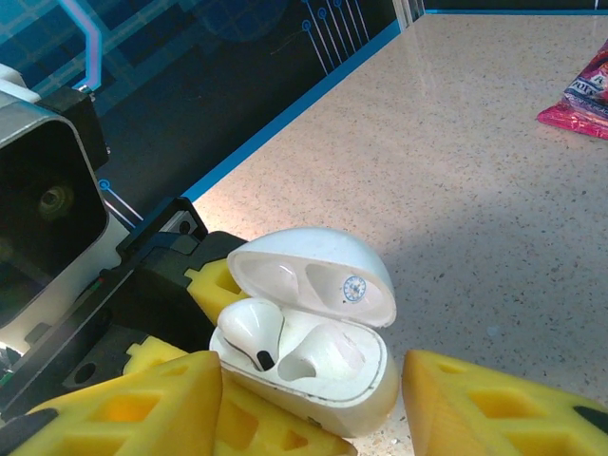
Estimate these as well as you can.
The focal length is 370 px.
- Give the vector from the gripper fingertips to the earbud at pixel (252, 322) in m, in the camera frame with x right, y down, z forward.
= [-0.014, -0.012, -0.001]
